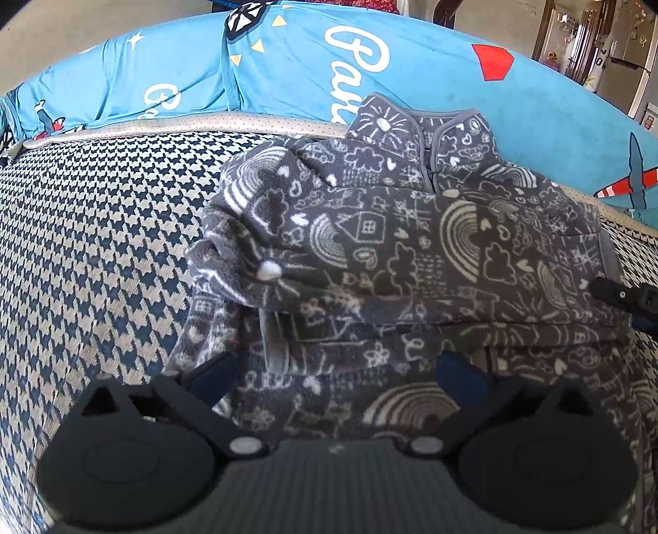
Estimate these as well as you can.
Which is farther away in this picture, the point at (152, 108) or the blue airplane bedding near (432, 62)? Answer: Farther: the point at (152, 108)
What is the depth value of the point at (150, 187)? Round it. Answer: About 0.27 meters from the camera.
What's the distance from my viewpoint to the houndstooth cover near (103, 247)? Round it. Answer: Estimated at 0.22 meters.
Which is further off, the point at (92, 377) or the point at (458, 159)? Answer: Looks like the point at (458, 159).
Work out how far the point at (139, 81) is from the camera's viewpoint. Round it. Answer: That's 0.33 meters.
The point at (528, 148) is how far from the camera? Round it. Answer: 0.32 meters.
